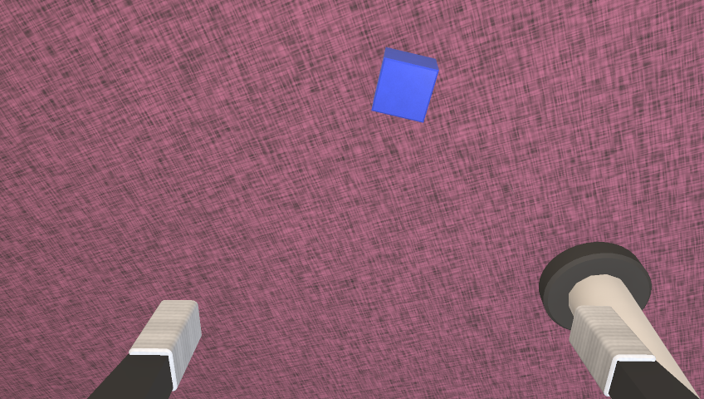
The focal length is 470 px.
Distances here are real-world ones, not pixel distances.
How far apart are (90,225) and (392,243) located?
0.953 feet

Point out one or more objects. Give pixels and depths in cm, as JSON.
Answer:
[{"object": "cube", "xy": [405, 85], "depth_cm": 32.6}]

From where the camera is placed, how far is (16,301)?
1.689 ft

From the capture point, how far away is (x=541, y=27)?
0.336 metres

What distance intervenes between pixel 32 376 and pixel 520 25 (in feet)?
2.140

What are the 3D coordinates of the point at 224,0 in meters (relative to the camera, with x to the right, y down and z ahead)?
(-0.093, -0.146, 0.348)

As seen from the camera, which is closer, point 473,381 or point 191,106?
point 191,106

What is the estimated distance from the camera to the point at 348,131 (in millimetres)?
387

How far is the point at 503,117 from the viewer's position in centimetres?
37.0

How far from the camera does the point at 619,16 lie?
32.8cm

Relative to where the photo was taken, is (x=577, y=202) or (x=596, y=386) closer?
(x=577, y=202)

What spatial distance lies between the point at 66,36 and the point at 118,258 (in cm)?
21.2

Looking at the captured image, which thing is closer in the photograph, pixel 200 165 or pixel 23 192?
pixel 200 165

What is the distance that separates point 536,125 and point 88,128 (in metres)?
0.373

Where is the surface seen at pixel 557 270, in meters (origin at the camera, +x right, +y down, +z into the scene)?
(0.178, 0.062, 0.412)

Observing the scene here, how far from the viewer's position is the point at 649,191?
387 millimetres

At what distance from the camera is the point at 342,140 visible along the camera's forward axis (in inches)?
15.40

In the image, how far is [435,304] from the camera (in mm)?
463
